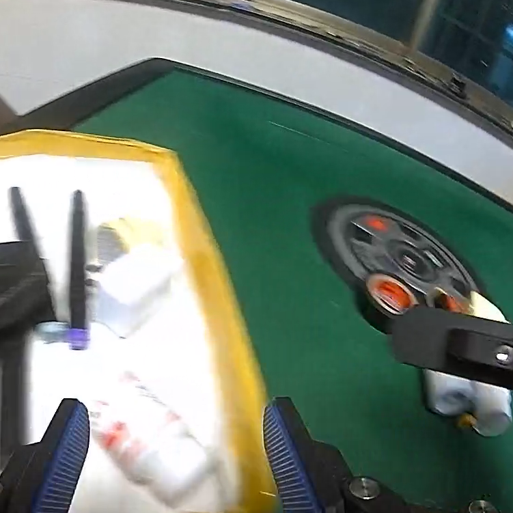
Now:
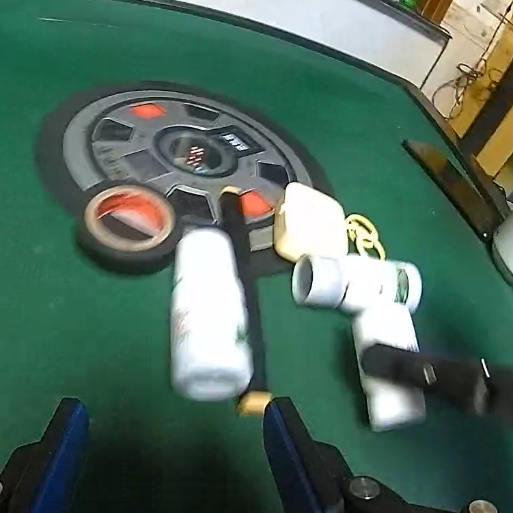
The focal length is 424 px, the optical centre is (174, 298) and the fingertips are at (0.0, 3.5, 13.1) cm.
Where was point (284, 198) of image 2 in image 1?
[470, 301]
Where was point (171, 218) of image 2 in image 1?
[413, 303]
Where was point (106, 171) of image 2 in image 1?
[364, 263]
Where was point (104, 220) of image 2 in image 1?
[380, 295]
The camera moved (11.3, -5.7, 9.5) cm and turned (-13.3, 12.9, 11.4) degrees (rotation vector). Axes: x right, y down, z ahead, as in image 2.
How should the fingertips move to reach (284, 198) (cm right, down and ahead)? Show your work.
In image 1: (470, 301)
Lens distortion: too large to triangulate
Depth ≈ 25.7 cm
Right of the camera ≈ 7.0 cm
Down from the camera ≈ -6.3 cm
Offset = (right, down, depth) − fingertips = (7.0, -6.3, 25.7) − (0.0, 3.5, 13.1) = (7.0, -9.8, 12.6) cm
Between the fingers? no
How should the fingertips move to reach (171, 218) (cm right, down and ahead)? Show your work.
In image 1: (413, 303)
Lens distortion: too large to triangulate
Depth ≈ 22.3 cm
Right of the camera = (x − centre x) × depth / focal length = (171 − 174) × 22.3 / 424 = -0.2 cm
Down from the camera = (y − centre y) × depth / focal length = (218 − 298) × 22.3 / 424 = -4.2 cm
Offset = (right, down, depth) − fingertips = (-0.2, -4.2, 22.3) − (0.0, 3.5, 13.1) = (-0.2, -7.7, 9.2) cm
Between the fingers? no
